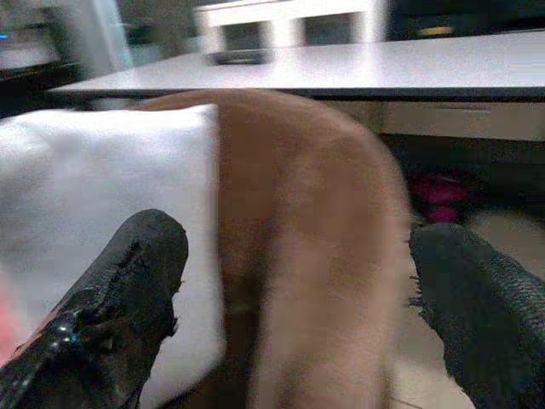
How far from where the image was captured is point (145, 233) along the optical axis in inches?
3.18

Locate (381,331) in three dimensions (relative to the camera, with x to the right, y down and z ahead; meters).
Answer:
(0.096, 0.113, 0.302)

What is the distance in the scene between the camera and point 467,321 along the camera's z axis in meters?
0.076

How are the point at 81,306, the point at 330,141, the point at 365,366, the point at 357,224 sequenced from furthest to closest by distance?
1. the point at 330,141
2. the point at 357,224
3. the point at 365,366
4. the point at 81,306

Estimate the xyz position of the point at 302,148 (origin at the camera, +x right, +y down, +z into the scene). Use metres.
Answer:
(0.044, -0.076, 0.501)

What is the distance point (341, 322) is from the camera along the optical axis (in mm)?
305

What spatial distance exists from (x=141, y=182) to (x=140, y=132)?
0.194 feet

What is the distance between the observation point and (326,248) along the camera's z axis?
368 mm

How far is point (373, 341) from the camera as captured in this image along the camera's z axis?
0.296 metres

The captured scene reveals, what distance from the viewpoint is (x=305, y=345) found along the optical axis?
1.017 feet

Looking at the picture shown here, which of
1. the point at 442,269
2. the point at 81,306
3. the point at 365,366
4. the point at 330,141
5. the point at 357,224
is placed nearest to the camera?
the point at 81,306

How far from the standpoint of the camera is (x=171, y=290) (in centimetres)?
8.8

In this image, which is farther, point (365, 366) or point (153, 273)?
point (365, 366)

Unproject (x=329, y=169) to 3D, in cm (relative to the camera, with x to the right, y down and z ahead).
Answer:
(7.4, -4.0, 44.3)

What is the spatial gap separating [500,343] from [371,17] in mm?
1371

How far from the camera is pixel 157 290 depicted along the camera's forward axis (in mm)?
79

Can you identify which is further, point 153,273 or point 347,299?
point 347,299

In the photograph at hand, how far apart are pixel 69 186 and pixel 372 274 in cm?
33.1

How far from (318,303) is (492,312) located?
271mm

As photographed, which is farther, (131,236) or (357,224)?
(357,224)

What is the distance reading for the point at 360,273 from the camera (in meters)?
0.330

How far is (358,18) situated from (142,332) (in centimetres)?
139.6
